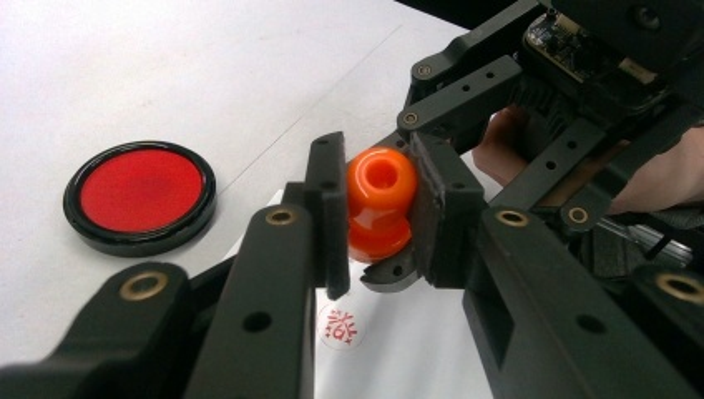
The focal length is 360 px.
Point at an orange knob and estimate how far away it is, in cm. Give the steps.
Position in the image: (382, 182)
Edge pixels: (381, 148), (381, 258)
Span in pixels = 258 - 148 = 110 px
True span ~ 3.2 cm
Distance = focal length * true span / span in pixels = 360 * 3.2 / 110 = 10.5 cm
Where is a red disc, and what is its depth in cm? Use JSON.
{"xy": [143, 188], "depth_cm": 18.2}
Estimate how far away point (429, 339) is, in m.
0.176
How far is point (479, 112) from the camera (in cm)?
13.8
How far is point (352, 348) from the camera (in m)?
0.166
